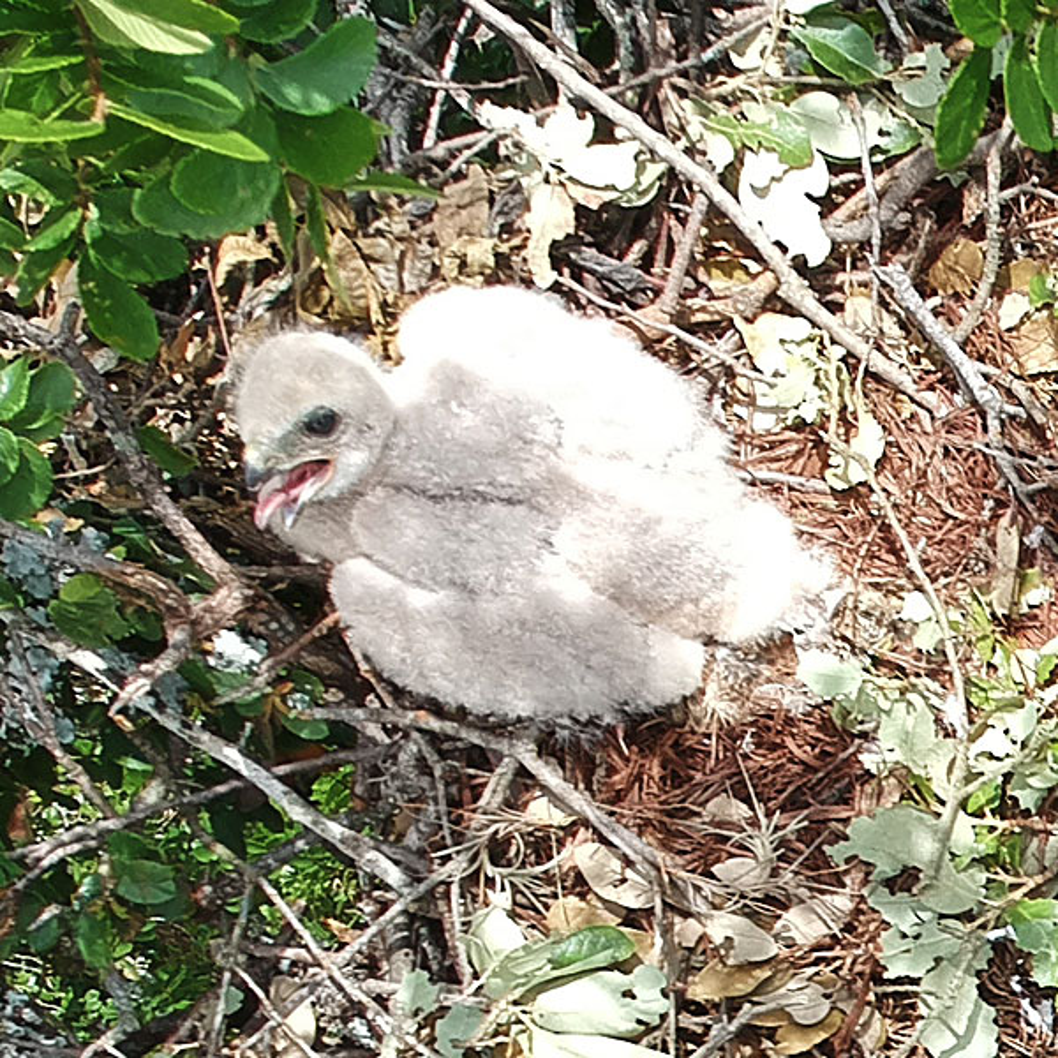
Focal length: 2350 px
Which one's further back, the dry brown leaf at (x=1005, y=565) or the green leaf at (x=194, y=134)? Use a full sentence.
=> Of the dry brown leaf at (x=1005, y=565) and the green leaf at (x=194, y=134), the one farther from the camera is the dry brown leaf.
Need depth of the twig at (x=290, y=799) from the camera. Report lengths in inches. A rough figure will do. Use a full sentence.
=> Relative to the camera, the twig at (x=290, y=799) sits at a depth of 35 in.
